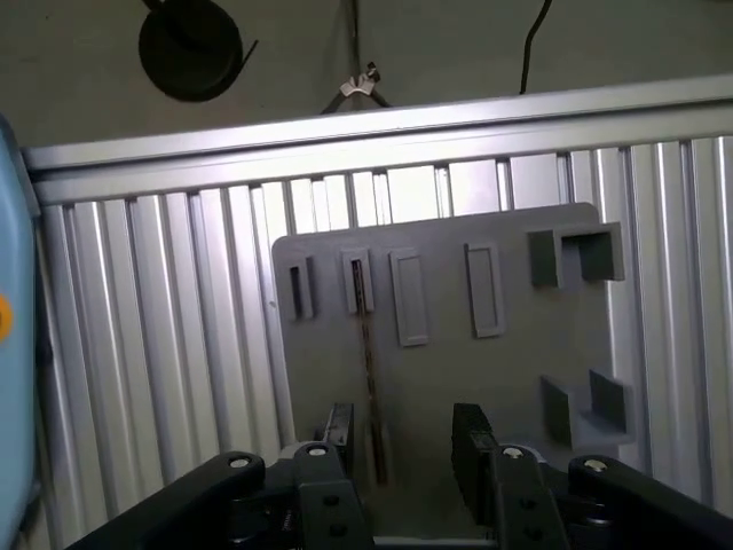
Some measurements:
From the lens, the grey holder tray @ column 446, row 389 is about 28.7 cm away.
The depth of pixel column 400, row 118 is 28.4 cm.
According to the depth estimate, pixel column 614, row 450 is 29.5 cm from the camera.
